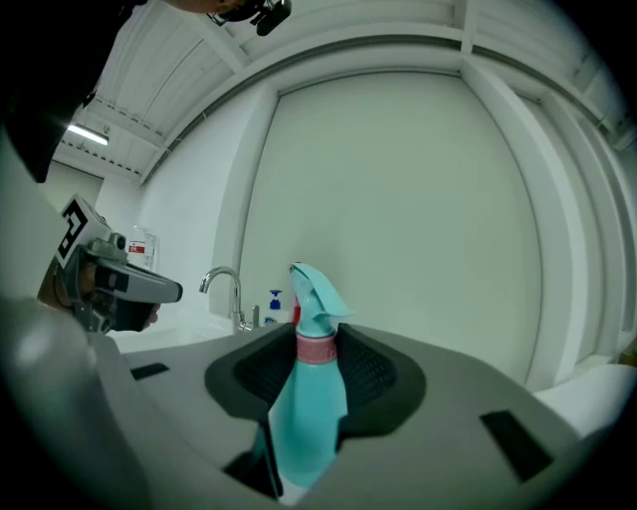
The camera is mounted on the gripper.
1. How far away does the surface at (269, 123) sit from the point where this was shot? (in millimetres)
The camera is separated from the surface at (269, 123) by 854 mm.
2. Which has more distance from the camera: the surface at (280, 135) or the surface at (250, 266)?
Comparing how far the surface at (250, 266) and the surface at (280, 135) are from the camera, the farther is the surface at (280, 135).
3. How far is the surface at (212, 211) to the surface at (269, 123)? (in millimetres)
The distance from the surface at (212, 211) to the surface at (269, 123) is 770 mm.
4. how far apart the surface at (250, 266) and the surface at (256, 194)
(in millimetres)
Going straight from the surface at (250, 266) to the surface at (256, 194) covers 409 mm.
